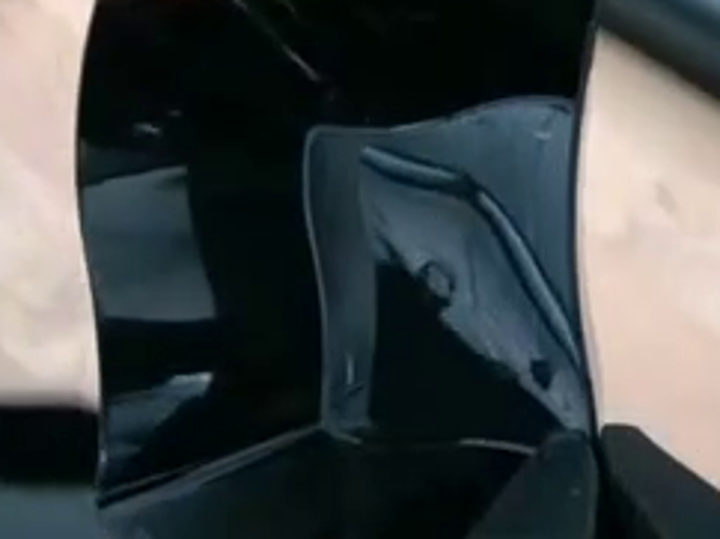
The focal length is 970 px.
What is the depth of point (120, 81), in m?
0.136
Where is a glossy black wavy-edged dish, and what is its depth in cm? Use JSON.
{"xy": [328, 126], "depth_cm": 13.4}
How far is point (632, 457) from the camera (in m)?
0.094
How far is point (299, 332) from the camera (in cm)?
13.7
